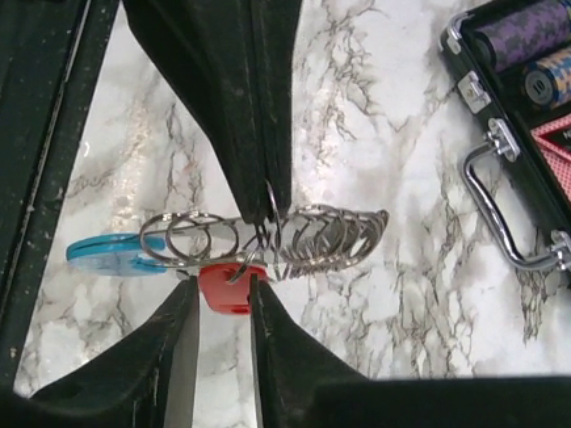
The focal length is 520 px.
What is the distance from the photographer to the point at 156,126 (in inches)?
16.29

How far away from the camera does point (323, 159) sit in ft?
1.384

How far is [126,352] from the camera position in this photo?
0.301 ft

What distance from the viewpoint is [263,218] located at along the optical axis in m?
0.142

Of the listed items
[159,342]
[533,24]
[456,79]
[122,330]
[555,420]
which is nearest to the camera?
[555,420]

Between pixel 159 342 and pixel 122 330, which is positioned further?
pixel 122 330

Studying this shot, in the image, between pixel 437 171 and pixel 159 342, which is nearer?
pixel 159 342

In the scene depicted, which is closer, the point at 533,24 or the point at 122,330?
the point at 122,330

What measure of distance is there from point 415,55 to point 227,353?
0.952ft

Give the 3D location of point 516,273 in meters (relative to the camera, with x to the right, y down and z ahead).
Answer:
(0.182, 0.047, 0.420)

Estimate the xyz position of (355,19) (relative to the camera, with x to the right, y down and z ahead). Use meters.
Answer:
(0.059, -0.166, 0.447)

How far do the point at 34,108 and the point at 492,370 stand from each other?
0.419 meters

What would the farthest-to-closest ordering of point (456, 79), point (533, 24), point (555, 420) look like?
point (456, 79)
point (533, 24)
point (555, 420)

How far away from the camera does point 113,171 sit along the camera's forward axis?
1.324 feet

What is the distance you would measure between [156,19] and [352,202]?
286 millimetres

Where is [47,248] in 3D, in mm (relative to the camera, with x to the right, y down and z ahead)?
(-187, 27, 391)

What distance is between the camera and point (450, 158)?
0.432m

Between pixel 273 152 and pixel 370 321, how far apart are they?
0.972ft

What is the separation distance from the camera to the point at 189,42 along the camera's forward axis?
13.2cm

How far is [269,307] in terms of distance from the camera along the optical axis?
12.0cm

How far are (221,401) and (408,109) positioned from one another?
277 millimetres

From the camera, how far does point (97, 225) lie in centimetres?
39.5

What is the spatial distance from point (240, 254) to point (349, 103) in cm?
30.4
